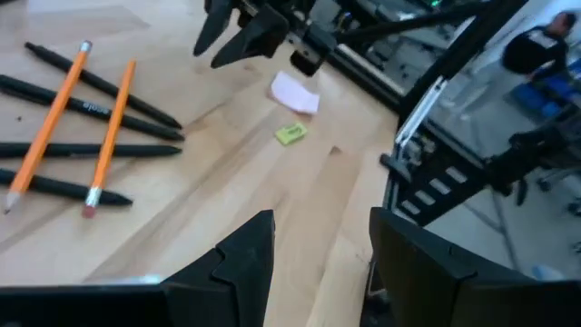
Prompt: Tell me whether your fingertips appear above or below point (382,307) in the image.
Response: above

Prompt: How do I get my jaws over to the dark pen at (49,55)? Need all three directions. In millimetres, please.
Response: 226 mm left; 60 mm up; 177 mm forward

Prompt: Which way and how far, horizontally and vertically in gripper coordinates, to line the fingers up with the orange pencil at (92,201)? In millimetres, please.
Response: 142 mm left; 31 mm down

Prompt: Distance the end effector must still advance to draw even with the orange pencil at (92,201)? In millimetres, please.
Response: ~74 mm

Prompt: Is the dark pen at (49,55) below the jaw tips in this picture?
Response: no

